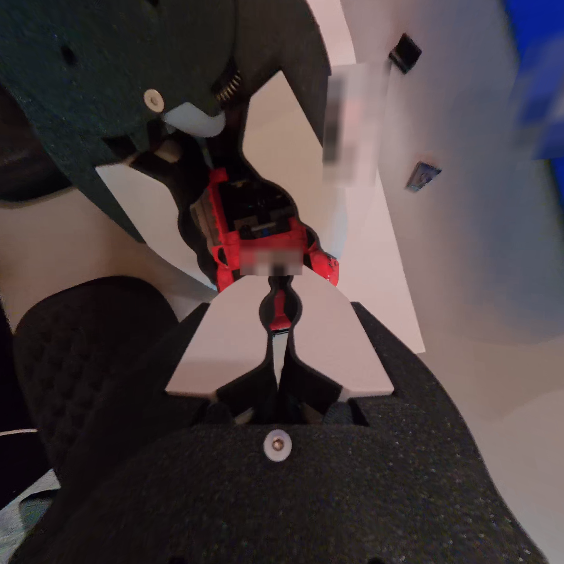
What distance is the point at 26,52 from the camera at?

about 2.7 in

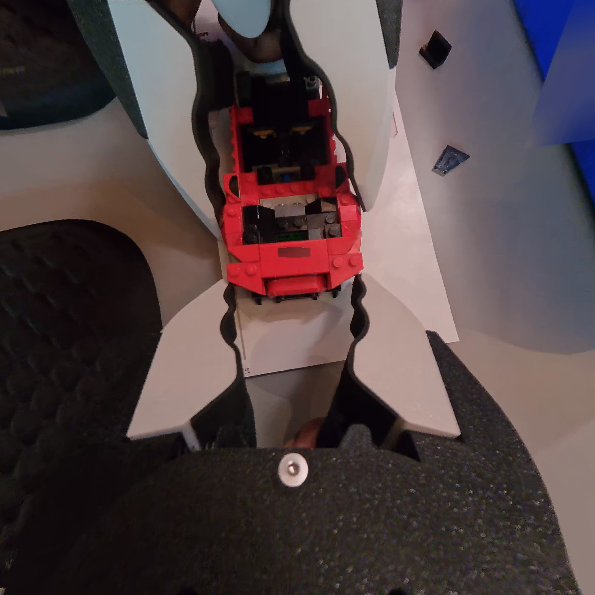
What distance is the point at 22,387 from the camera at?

about 5.1 in

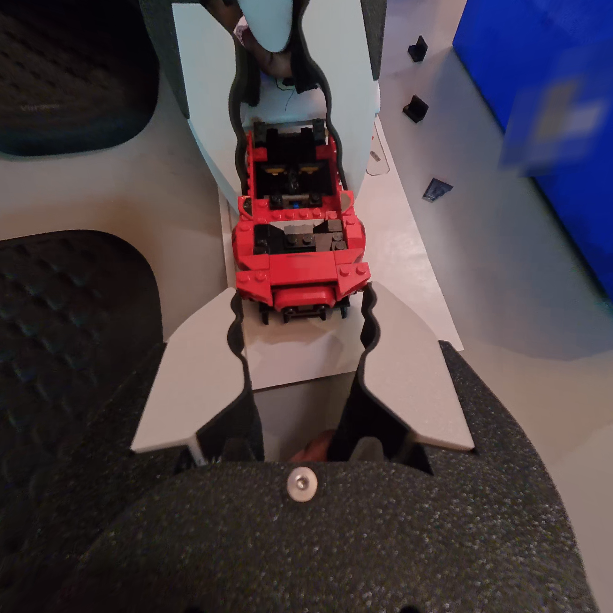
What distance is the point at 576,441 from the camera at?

about 5.4 in

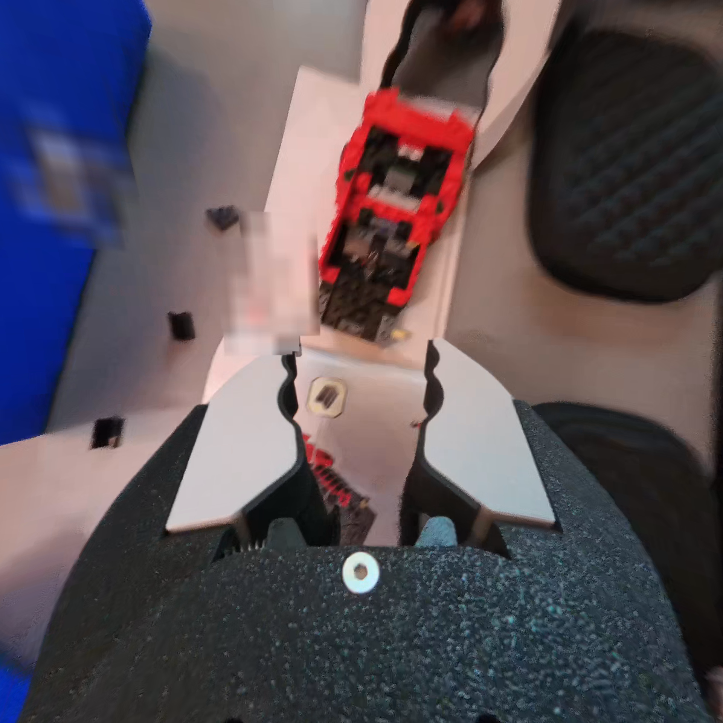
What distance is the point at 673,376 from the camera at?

about 7.7 in

